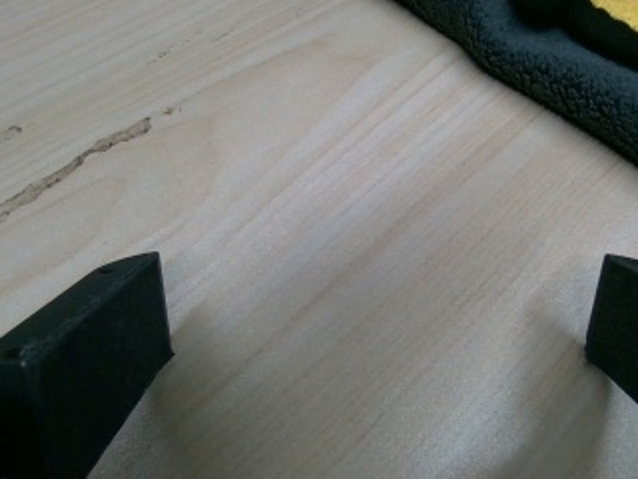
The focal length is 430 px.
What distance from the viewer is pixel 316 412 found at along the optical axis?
0.092 metres

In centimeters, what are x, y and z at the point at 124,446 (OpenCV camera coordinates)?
(-4.0, 4.3, 9.1)

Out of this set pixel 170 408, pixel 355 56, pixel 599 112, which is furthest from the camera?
pixel 355 56

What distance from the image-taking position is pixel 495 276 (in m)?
0.103

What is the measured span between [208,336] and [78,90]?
0.092 meters

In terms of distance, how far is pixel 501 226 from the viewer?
0.109 metres

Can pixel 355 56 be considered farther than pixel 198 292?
Yes

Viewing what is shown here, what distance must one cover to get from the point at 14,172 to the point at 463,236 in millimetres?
124

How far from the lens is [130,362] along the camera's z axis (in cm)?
7.2

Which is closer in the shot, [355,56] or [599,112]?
[599,112]

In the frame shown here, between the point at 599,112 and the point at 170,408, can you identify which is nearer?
the point at 170,408

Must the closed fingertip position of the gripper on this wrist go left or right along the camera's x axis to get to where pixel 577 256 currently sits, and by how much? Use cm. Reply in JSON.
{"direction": "right", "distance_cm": 5.0}

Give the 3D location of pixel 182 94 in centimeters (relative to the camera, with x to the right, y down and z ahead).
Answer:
(-4.2, -4.4, 13.4)

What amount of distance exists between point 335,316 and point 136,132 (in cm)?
8.0

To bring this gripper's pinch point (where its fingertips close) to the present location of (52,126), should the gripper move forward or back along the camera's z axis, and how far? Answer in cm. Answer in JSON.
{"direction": "forward", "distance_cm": 1.8}

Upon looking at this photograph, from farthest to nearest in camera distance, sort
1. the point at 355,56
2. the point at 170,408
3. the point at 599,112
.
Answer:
the point at 355,56 → the point at 599,112 → the point at 170,408

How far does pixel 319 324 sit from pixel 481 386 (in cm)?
3.8

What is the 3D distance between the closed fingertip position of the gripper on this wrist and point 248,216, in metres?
0.036

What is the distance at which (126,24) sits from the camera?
150 mm

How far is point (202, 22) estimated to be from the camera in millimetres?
149

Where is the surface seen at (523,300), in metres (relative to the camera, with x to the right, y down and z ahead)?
(0.049, 0.014, 0.101)

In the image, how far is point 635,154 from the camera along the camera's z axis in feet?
0.378

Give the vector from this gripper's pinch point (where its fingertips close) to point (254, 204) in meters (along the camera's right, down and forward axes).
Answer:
(-0.032, -0.017, 0.003)

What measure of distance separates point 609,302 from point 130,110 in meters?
0.133

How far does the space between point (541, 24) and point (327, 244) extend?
97mm

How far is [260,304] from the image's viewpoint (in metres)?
0.103

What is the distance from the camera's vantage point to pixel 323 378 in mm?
95
